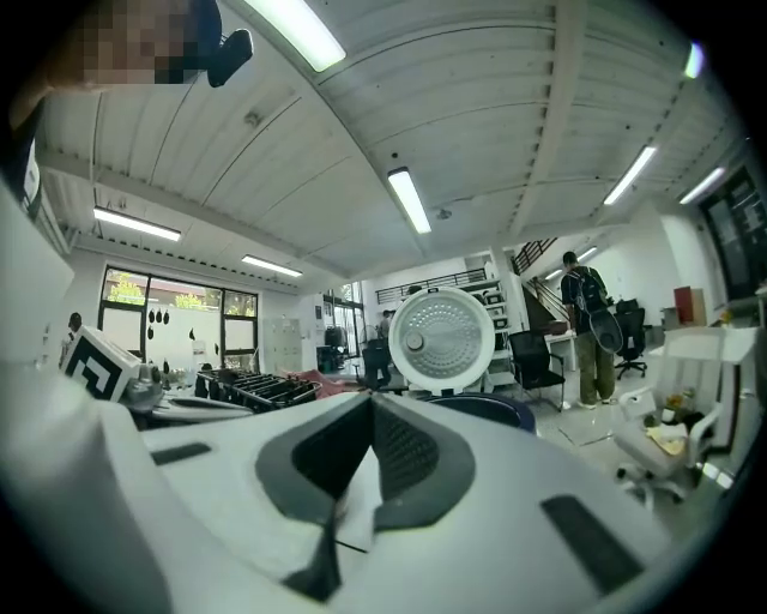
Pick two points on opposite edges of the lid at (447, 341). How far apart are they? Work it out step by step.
Physical size: about 27.2 cm
Edge pixels: (388, 341), (494, 341)
Size in the image = 494 - 388 = 106 px
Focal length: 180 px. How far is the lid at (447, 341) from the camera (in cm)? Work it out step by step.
Depth = focal length * physical size / size in the image = 180 * 27.2 / 106 = 46.2 cm
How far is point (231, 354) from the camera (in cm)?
339.0
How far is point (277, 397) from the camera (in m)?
0.97
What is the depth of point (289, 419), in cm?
6.9
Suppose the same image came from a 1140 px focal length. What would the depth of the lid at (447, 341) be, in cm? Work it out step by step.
Depth = focal length * physical size / size in the image = 1140 * 27.2 / 106 = 292.5 cm
